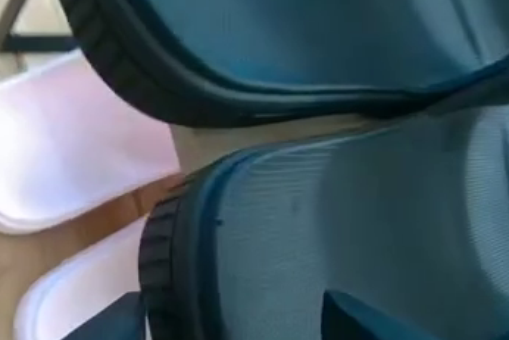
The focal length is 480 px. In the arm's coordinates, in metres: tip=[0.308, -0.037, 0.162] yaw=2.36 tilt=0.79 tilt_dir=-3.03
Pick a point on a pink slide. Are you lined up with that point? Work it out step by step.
Pink slide: pixel (53, 147)
Spot straight below the gripper: (226, 312)
Gap right in the image: about -0.003 m
Gap up in the image: about 0.093 m
Image right, in the arm's axes = (cos(yaw), sin(yaw)) = (cos(2.36), sin(2.36)) = (-0.710, 0.704)
Image up, in the arm's axes = (-sin(yaw), cos(yaw)) = (-0.704, -0.710)
Move = gap right * image right + gap up * image up = -0.003 * (-0.710, 0.704) + 0.093 * (-0.704, -0.710) = (-0.063, -0.068) m
Goal = tip + move = (0.308, -0.037) + (-0.063, -0.068) = (0.245, -0.105) m
Distance to move = sqrt((-0.063)^2 + (-0.068)^2) = 0.093 m
Lined up (within 0.02 m)? 0.093 >= 0.02, so no
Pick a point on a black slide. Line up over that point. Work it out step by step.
Black slide: pixel (233, 44)
Spot straight below the gripper: (226, 312)
Gap right in the image: about 0.000 m
Gap up in the image: about 0.069 m
Image right, in the arm's axes = (cos(yaw), sin(yaw)) = (cos(2.36), sin(2.36)) = (-0.710, 0.704)
Image up, in the arm's axes = (-sin(yaw), cos(yaw)) = (-0.704, -0.710)
Move = gap right * image right + gap up * image up = 0.000 * (-0.710, 0.704) + 0.069 * (-0.704, -0.710) = (-0.049, -0.049) m
Goal = tip + move = (0.308, -0.037) + (-0.049, -0.049) = (0.259, -0.086) m
Distance to move = sqrt((-0.049)^2 + (-0.049)^2) = 0.069 m
Already lined up (within 0.02 m)? 0.069 >= 0.02, so no
